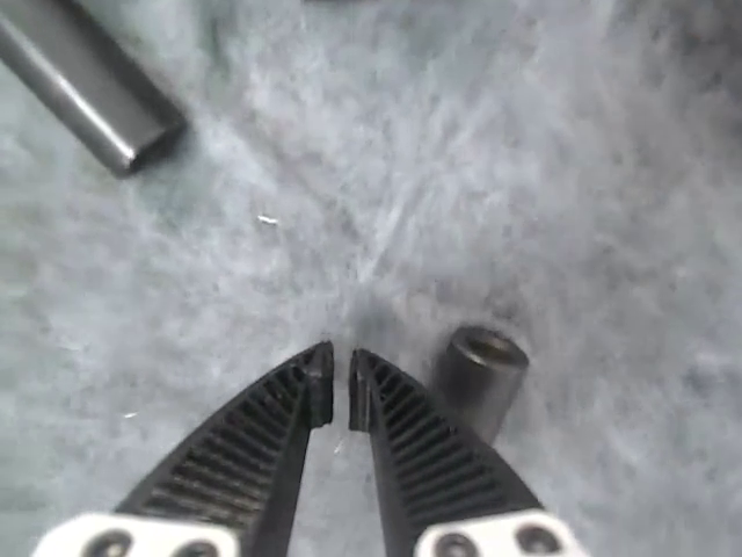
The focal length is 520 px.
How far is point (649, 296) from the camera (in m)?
0.120
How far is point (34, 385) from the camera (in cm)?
12.6
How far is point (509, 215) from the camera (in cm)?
11.5
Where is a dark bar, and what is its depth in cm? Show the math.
Pixel: (87, 81)
Opposite edges: (49, 110), (117, 45)
Size in the image = √((117 − 49)² + (110 − 45)²) = 94 px
Real size ≈ 1.8 cm
Distance from the camera = focal length × real size / size in the image = 520 × 1.8 / 94 = 10.0 cm
